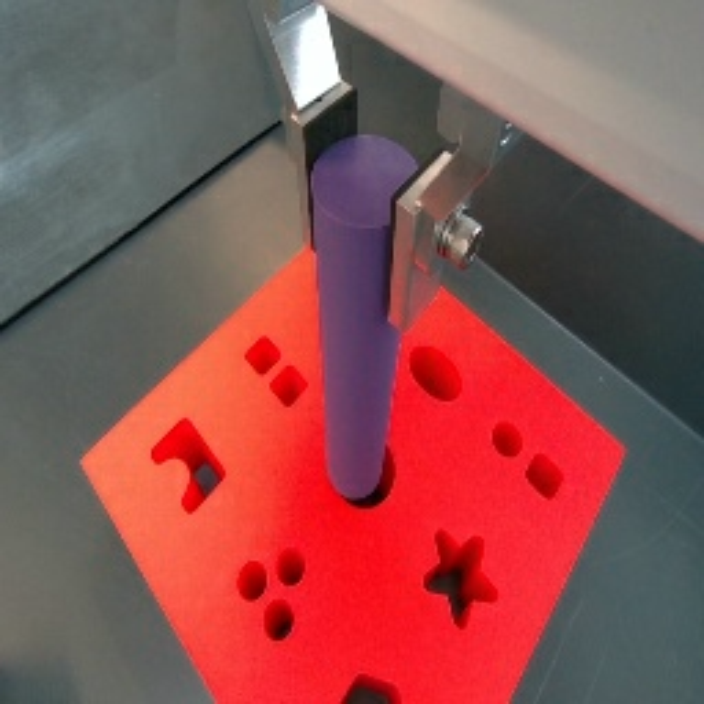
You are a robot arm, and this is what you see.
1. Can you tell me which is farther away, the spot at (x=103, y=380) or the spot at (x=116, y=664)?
The spot at (x=103, y=380)
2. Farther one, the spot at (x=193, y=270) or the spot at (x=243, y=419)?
The spot at (x=193, y=270)
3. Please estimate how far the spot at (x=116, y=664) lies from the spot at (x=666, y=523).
35.1 cm
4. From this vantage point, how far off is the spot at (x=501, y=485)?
24.1 cm
